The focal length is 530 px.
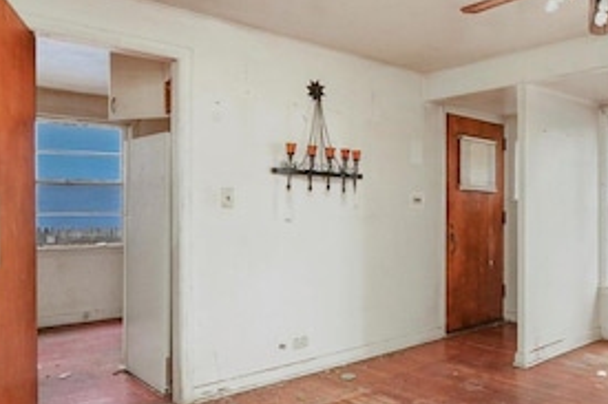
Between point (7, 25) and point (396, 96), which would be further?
point (396, 96)

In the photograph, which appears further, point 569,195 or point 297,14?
point 569,195

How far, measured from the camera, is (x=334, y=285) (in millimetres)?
4338

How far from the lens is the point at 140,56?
3788 millimetres

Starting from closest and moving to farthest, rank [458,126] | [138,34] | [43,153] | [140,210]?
1. [138,34]
2. [140,210]
3. [458,126]
4. [43,153]

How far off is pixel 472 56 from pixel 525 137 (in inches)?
32.7

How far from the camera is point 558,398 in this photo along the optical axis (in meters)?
3.26

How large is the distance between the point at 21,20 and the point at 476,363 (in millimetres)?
3736

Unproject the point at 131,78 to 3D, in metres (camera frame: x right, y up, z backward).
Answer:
(-1.16, 0.88, -4.15)

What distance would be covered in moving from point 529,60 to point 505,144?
178 centimetres

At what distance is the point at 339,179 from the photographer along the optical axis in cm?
434

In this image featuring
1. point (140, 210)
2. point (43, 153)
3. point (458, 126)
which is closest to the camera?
point (140, 210)

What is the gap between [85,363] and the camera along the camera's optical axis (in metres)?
4.80

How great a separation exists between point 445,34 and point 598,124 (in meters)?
2.12

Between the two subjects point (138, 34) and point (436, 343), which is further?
point (436, 343)

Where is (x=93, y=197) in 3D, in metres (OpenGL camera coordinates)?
(-2.27, 0.04, -6.69)

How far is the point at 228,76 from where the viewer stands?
3.84 metres

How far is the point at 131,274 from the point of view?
436cm

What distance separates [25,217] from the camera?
10.2ft

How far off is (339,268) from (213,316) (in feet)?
3.66

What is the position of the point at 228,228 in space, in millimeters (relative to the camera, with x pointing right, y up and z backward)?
(-457, -187, -3832)

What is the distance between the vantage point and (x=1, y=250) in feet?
8.79

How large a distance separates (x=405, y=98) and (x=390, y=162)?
63 cm
